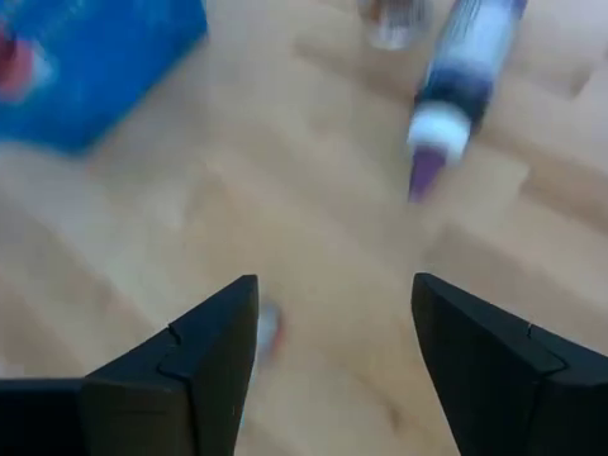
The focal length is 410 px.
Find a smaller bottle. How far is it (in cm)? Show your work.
Position in the image: (404, 27)
Endpoints: (366, 25), (427, 25)
Span in the image = 427 - 366 = 61 px
Physical span ~ 3.6 cm
Depth = focal length * physical span / span in the image = 410 * 3.6 / 61 = 24.2 cm
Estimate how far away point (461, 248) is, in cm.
20.1
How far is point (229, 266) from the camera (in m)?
0.230
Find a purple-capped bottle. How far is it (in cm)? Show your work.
Position in the image: (455, 93)
Endpoints: (424, 82), (486, 107)
Span in the image = sqrt((486 - 424)**2 + (107 - 82)**2) = 67 px
Physical span ~ 3.1 cm
Depth = focal length * physical span / span in the image = 410 * 3.1 / 67 = 19.0 cm
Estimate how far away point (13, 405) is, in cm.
3.4
